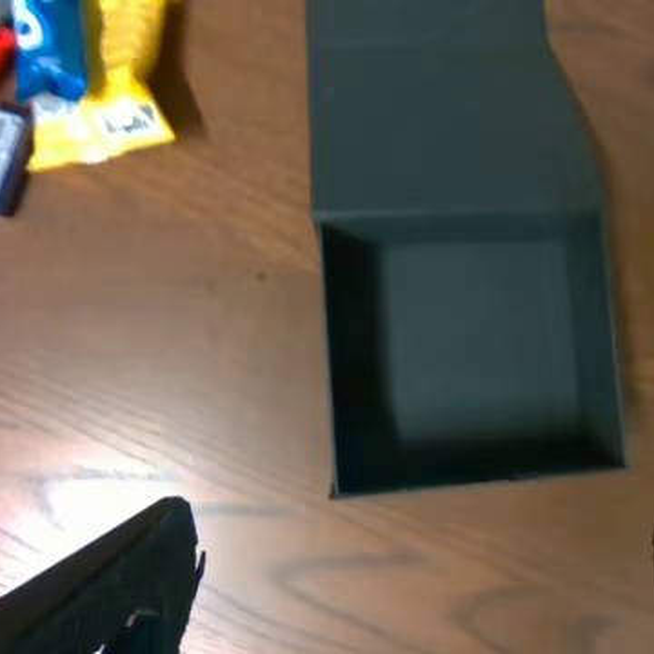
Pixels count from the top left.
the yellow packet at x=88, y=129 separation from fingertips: 433 mm
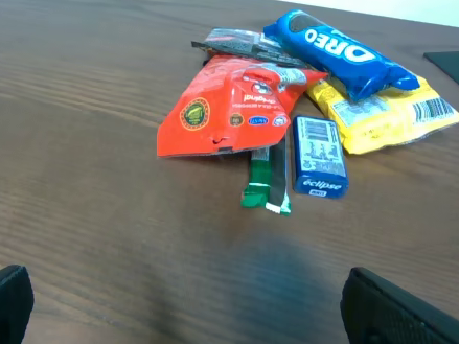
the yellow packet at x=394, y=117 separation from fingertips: 285 mm
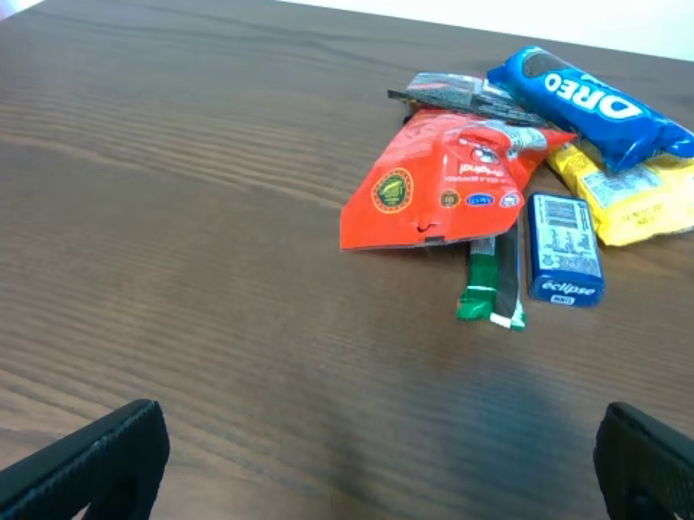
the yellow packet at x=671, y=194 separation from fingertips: 287 mm
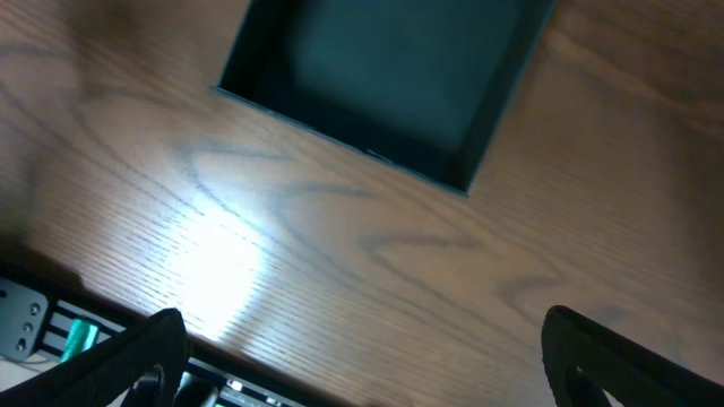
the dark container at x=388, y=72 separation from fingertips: 282 mm
